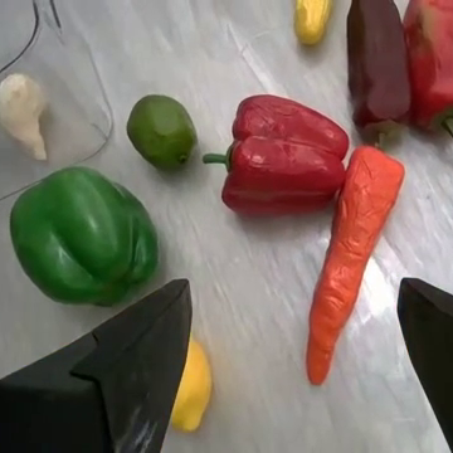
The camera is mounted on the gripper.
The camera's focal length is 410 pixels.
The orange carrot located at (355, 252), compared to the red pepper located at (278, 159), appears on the right side in the image.
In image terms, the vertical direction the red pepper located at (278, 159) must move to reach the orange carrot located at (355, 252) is down.
